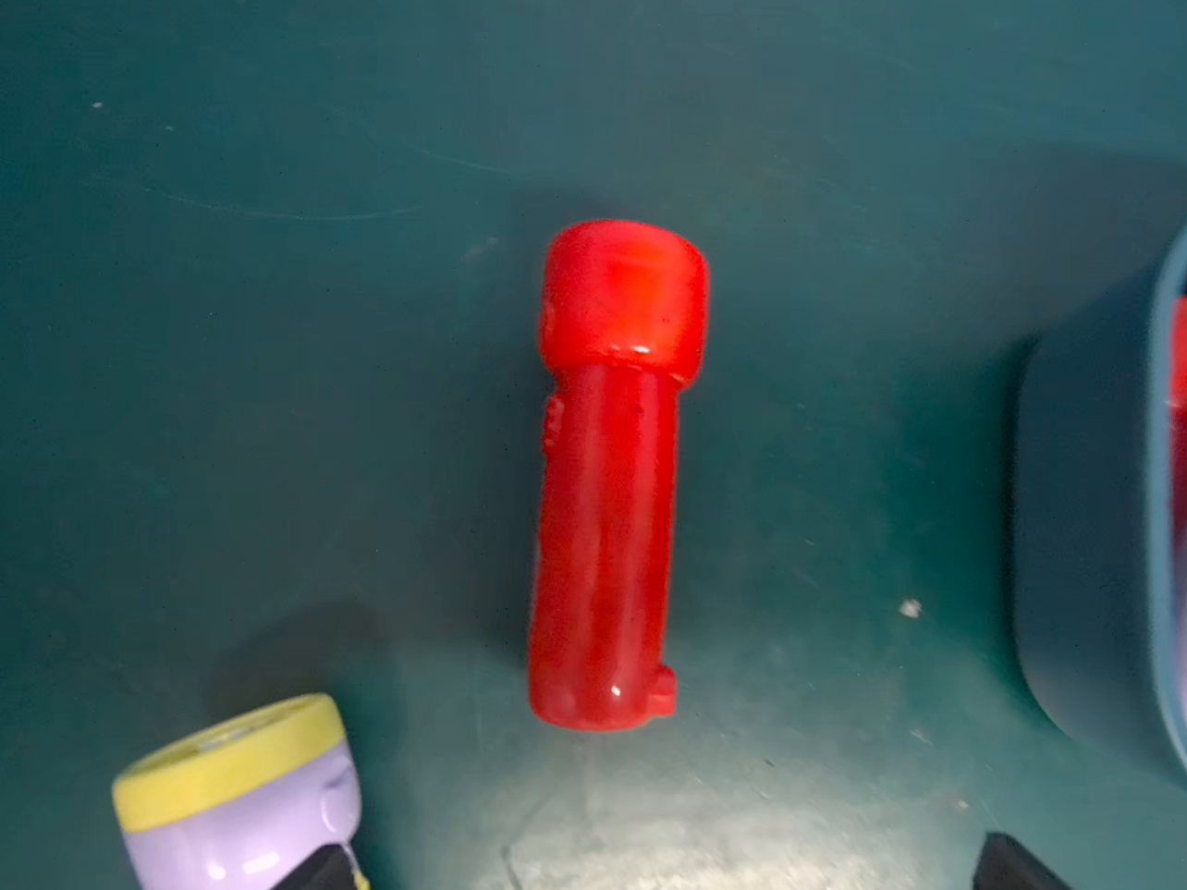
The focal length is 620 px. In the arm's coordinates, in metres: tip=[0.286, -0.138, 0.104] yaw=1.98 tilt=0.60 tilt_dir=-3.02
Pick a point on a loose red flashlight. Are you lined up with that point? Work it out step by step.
Loose red flashlight: at (610, 476)
Going straight down, the gripper lands at: (620, 717)
Error right in the picture ~ -0.003 m
Error up in the picture ~ 0.055 m
Picture right, in the arm's axes = (cos(yaw), sin(yaw)) = (cos(1.98), sin(1.98)) = (-0.398, 0.917)
Picture up, in the arm's axes = (-sin(yaw), cos(yaw)) = (-0.917, -0.398)
Move = error right * picture right + error up * picture up = -0.003 * (-0.398, 0.917) + 0.055 * (-0.917, -0.398) = (-0.049, -0.025) m
Target = tip + move = (0.286, -0.138) + (-0.049, -0.025) = (0.237, -0.163) m
Distance to move = sqrt((-0.049)**2 + (-0.025)**2) = 0.055 m
Lined up (within 0.02 m)? 0.055 >= 0.02, so no
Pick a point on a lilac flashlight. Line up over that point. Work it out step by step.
Lilac flashlight: at (238, 819)
Going straight down, the gripper lands at: (620, 717)
Error right in the picture ~ -0.082 m
Error up in the picture ~ -0.013 m
Picture right, in the arm's axes = (cos(yaw), sin(yaw)) = (cos(1.98), sin(1.98)) = (-0.398, 0.917)
Picture up, in the arm's axes = (-sin(yaw), cos(yaw)) = (-0.917, -0.398)
Move = error right * picture right + error up * picture up = -0.082 * (-0.398, 0.917) + (-0.013) * (-0.917, -0.398) = (0.045, -0.070) m
Target = tip + move = (0.286, -0.138) + (0.045, -0.070) = (0.331, -0.208) m
Distance to move = sqrt(0.045**2 + (-0.070)**2) = 0.083 m
Lined up before moving (within 0.02 m)? 0.083 >= 0.02, so no
